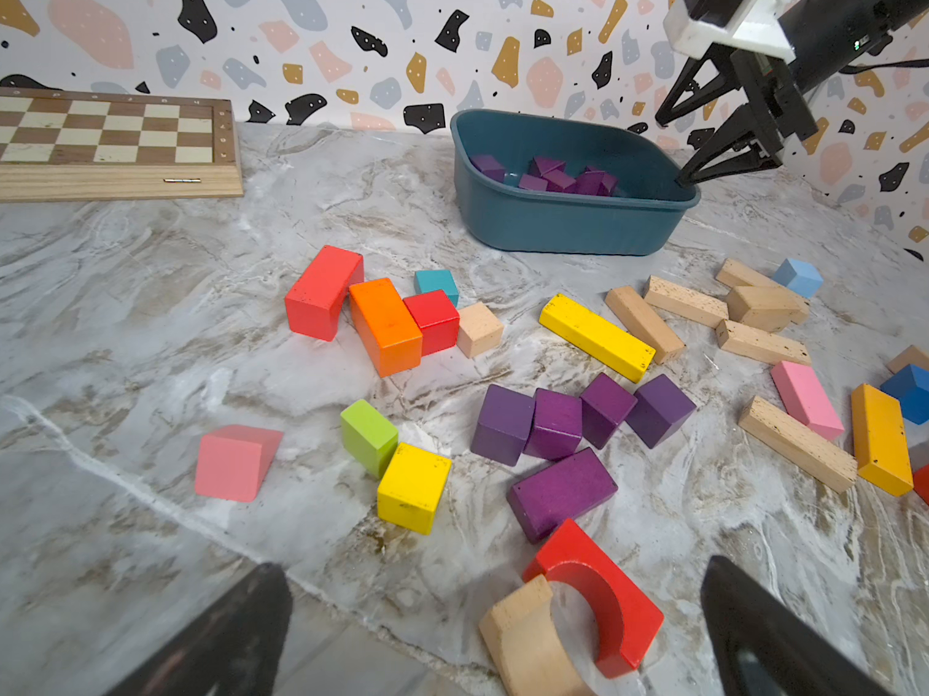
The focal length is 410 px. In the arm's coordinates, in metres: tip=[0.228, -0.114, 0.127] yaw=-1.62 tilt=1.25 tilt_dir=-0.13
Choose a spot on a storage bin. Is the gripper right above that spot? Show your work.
Storage bin: at (565, 225)
Where the gripper would land: (438, 674)
Gap right in the picture: about 0.084 m
Gap up in the picture: about 0.308 m
Picture right, in the arm's axes = (cos(yaw), sin(yaw)) = (cos(-1.62), sin(-1.62)) = (-0.049, -0.999)
Picture up, in the arm's axes = (-sin(yaw), cos(yaw)) = (0.999, -0.049)
Move = gap right * picture right + gap up * picture up = 0.084 * (-0.049, -0.999) + 0.308 * (0.999, -0.049) = (0.304, -0.099) m
New position = tip + move = (0.228, -0.114) + (0.304, -0.099) = (0.532, -0.213) m
Length of the move = sqrt(0.304^2 + (-0.099)^2) = 0.320 m
Lined up (within 0.02 m)? 0.320 >= 0.02, so no
